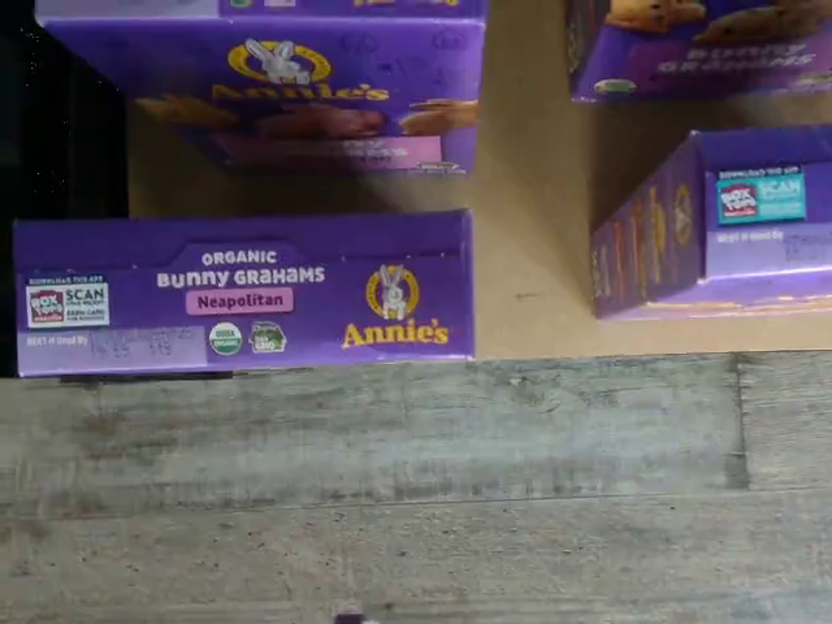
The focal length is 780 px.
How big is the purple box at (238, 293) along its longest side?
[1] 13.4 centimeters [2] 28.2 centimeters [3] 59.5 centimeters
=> 1
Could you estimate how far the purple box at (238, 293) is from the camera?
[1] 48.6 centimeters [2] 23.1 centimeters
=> 2
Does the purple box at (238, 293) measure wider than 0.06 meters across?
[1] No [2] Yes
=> 1
